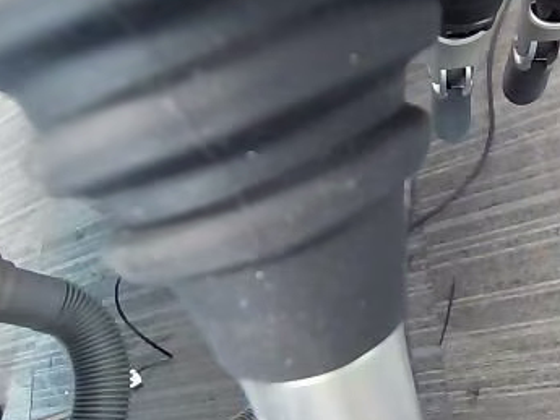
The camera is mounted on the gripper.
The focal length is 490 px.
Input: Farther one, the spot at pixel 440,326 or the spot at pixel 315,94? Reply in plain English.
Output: It would be the spot at pixel 440,326.
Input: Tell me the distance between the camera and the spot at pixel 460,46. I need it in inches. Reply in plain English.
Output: The spot at pixel 460,46 sits about 5.1 inches away.
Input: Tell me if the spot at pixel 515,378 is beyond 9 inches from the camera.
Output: Yes
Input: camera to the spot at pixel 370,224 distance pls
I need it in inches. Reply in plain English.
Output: Around 1.6 inches.
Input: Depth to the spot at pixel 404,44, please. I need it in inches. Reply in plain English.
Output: Around 1.6 inches.
